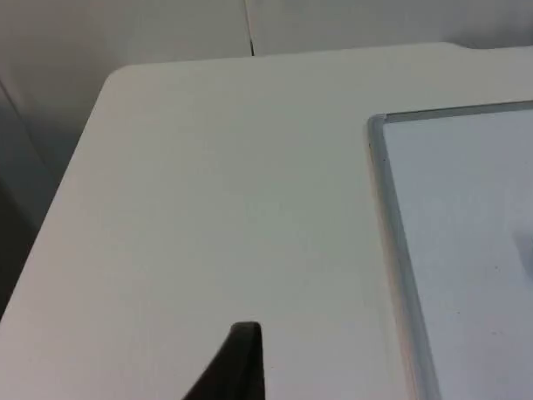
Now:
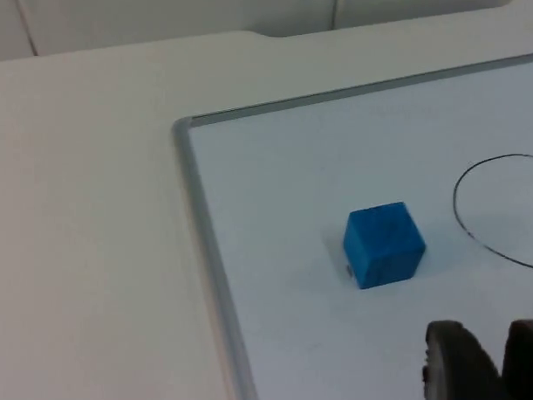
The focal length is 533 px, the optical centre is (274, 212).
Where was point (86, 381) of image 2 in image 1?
[276, 324]
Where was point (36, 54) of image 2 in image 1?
[253, 54]
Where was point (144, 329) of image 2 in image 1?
[329, 291]
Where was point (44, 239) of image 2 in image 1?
[249, 204]
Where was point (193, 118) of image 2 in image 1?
[387, 115]
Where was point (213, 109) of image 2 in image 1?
[408, 109]
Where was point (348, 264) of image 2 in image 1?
out of view
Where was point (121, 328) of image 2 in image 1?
[309, 287]
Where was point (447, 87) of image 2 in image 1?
out of view
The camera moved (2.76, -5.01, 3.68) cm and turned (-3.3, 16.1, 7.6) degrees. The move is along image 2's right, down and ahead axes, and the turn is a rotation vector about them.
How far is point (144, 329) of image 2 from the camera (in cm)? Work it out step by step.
Match in image 1: (329, 291)
Lens distortion: small
With the camera's turn undone = (329, 291) rotated by (3.3, -16.1, -7.6) degrees = (187, 262)
Shift in y = 262 - 329 = -67 px
Pixels from centre = 262 - 212 = 50 px
Depth = (focal length · move down - pixels from centre · move ahead) / shift = (533 · (-5.01) - 50 · 3.68) / (-67) = (-2670.33 - 184) / (-67) = -2854.33 / (-67) = 42.6 cm
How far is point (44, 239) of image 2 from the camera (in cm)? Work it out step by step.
Match in image 1: (249, 204)
Lens distortion: small
With the camera's turn undone = (249, 204) rotated by (3.3, -16.1, -7.6) degrees = (90, 186)
Shift in y = 186 - 239 = -53 px
Pixels from centre = 186 - 212 = -26 px
Depth = (focal length · move down - pixels from centre · move ahead) / shift = (533 · (-5.01) - (-26) · 3.68) / (-53) = (-2670.33 - (-95.68)) / (-53) = -2574.65 / (-53) = 48.6 cm
